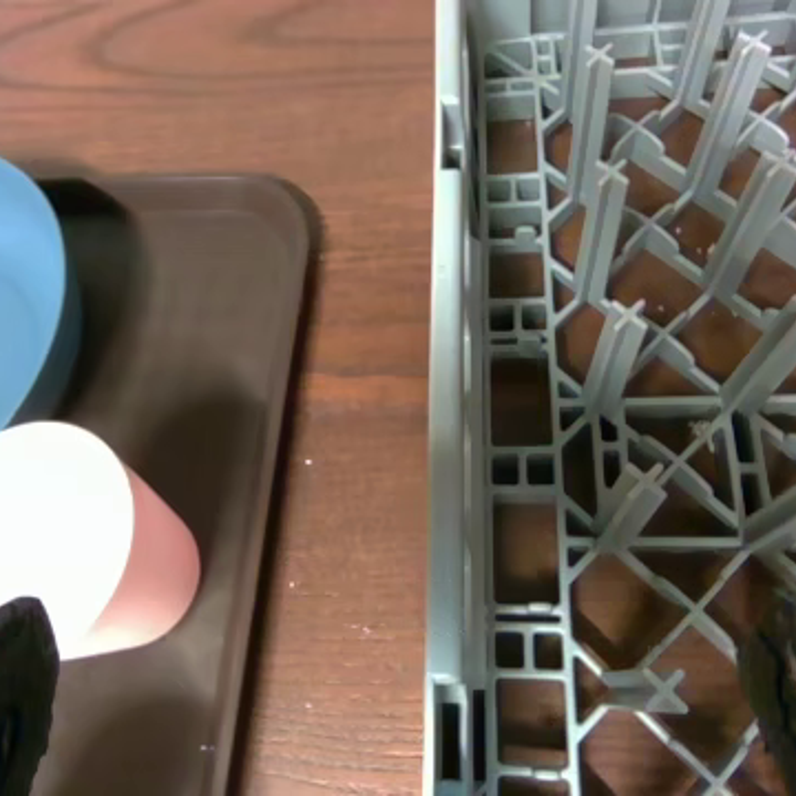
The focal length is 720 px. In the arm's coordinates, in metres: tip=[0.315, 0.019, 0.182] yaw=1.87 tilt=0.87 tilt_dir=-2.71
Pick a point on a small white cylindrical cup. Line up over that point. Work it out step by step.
Small white cylindrical cup: pixel (45, 527)
Spot straight below the gripper: (446, 688)
Offset right in the image ≈ -0.126 m
Offset up in the image ≈ 0.047 m
Image right, in the arm's axes = (cos(yaw), sin(yaw)) = (cos(1.87), sin(1.87)) = (-0.295, 0.956)
Image up, in the arm's axes = (-sin(yaw), cos(yaw)) = (-0.956, -0.295)
Move = offset right × image right + offset up × image up = -0.126 × (-0.295, 0.956) + 0.047 × (-0.956, -0.295) = (-0.008, -0.134) m
Target = tip + move = (0.315, 0.019) + (-0.008, -0.134) = (0.307, -0.115) m
Length of the move = √((-0.008)² + (-0.134)²) = 0.134 m
Lined up before moving (within 0.02 m)? 0.134 ≥ 0.02, so no
